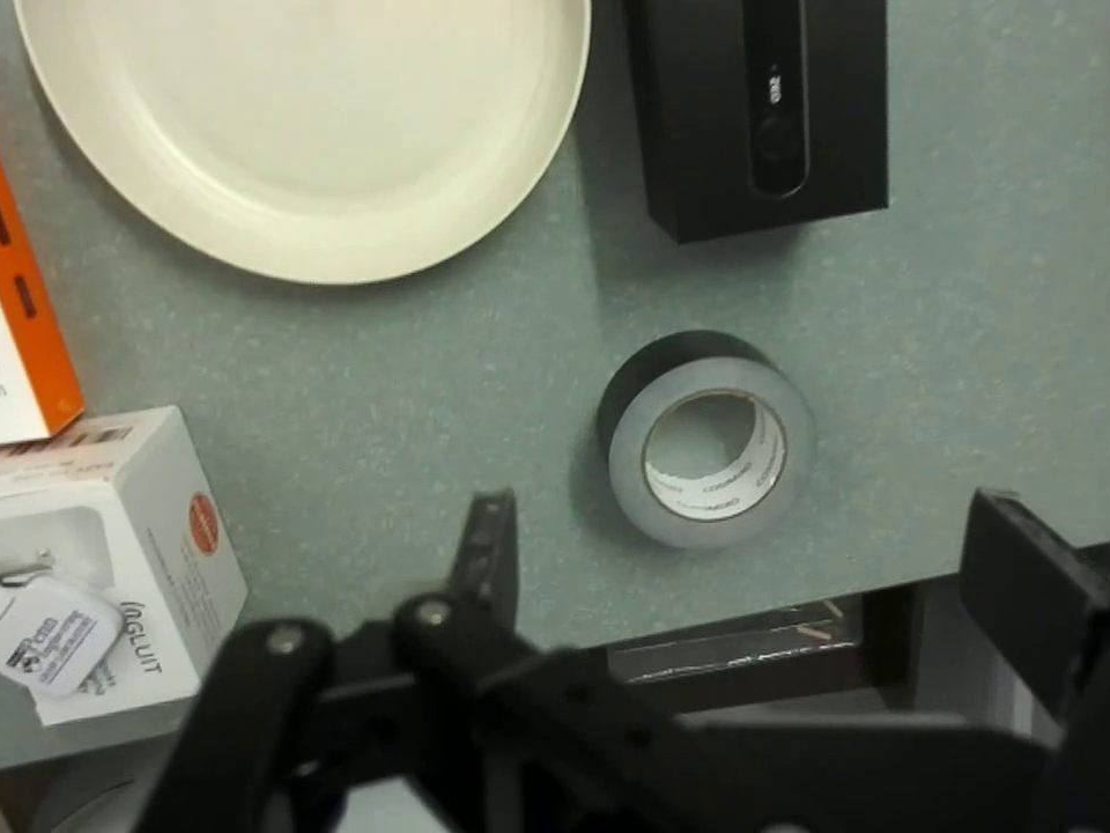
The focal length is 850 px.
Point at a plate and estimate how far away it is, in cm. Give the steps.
Pixel: (313, 139)
Opposite edges: (74, 142), (561, 142)
Size in pixels = 561 - 74 = 487 px
True size ≈ 22.8 cm
Distance = focal length * true size / size in pixels = 850 * 22.8 / 487 = 39.8 cm
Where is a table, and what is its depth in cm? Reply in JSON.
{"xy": [408, 439], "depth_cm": 49.9}
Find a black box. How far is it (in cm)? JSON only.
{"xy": [836, 116], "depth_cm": 37.7}
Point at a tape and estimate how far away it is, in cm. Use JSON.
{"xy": [718, 498], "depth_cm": 49.8}
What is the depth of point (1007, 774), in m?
0.088
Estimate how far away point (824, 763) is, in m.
0.090
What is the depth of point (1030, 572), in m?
0.136
